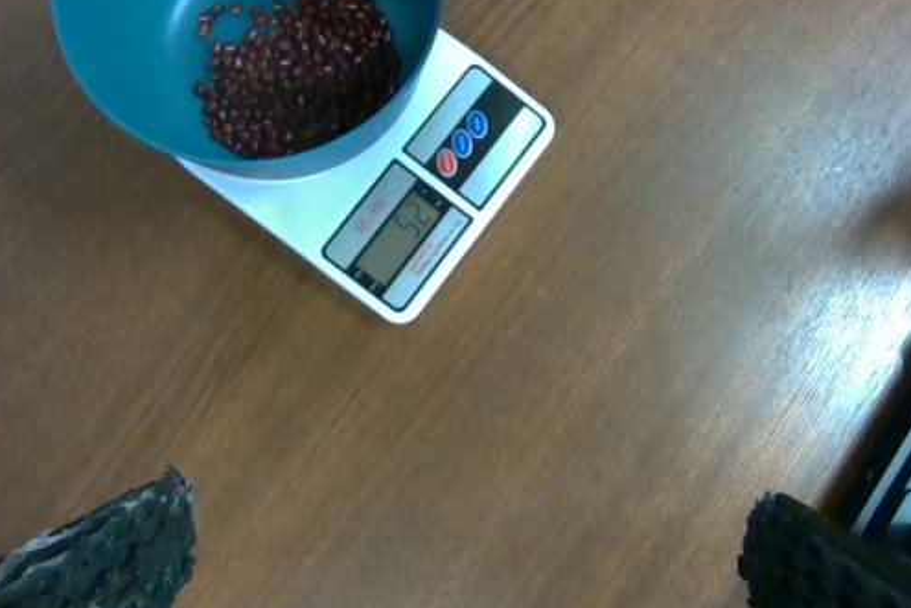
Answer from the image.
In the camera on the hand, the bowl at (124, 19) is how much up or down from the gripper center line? Up: 7.2cm
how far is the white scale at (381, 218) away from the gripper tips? 25.4cm
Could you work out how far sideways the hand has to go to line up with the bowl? Left: 17.1cm
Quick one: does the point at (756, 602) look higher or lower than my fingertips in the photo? Lower
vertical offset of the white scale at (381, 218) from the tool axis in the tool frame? Down: 2.8cm
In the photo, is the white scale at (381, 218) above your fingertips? Yes
